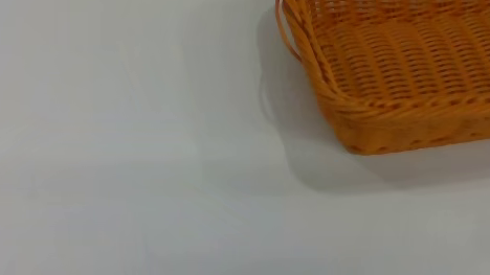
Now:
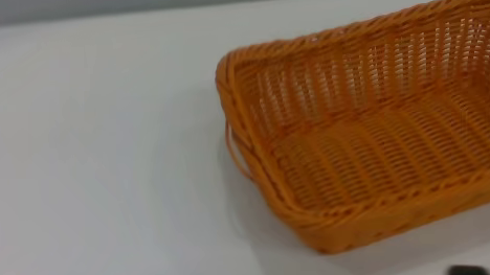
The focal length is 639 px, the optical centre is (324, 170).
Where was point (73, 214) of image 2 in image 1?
[99, 66]
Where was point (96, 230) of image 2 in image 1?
[121, 86]
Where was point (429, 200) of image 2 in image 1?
[483, 110]
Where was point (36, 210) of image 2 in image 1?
[60, 54]
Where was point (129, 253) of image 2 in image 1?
[152, 115]
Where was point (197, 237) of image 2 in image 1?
[225, 112]
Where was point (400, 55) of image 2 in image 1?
out of view
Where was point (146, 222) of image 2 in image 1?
[173, 87]
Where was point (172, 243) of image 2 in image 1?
[198, 113]
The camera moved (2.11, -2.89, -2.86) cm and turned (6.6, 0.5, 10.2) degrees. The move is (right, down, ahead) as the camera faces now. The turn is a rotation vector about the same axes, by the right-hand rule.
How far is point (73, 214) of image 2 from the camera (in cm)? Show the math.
Same point in image 1: (99, 66)
Lens distortion: small
With the camera's turn undone = (99, 66) rotated by (-6.6, -0.5, -10.2) degrees = (86, 181)
Disparity in y = 181 - 214 = -33 px
Pixels from centre = 181 - 170 = 11 px
Depth = (focal length * move down - pixels from centre * move ahead) / disparity = (639 * (-2.89) - 11 * (-2.86)) / (-33) = (-1846.71 - (-31.46)) / (-33) = -1815.25 / (-33) = 55.0 cm
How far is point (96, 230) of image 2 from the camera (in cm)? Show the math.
Same point in image 1: (121, 86)
Lens distortion: small
With the camera's turn undone = (121, 86) rotated by (-6.6, -0.5, -10.2) degrees = (111, 197)
Disparity in y = 197 - 230 = -33 px
Pixels from centre = 197 - 170 = 27 px
Depth = (focal length * move down - pixels from centre * move ahead) / disparity = (639 * (-2.89) - 27 * (-2.86)) / (-33) = (-1846.71 - (-77.22)) / (-33) = -1769.49 / (-33) = 53.6 cm
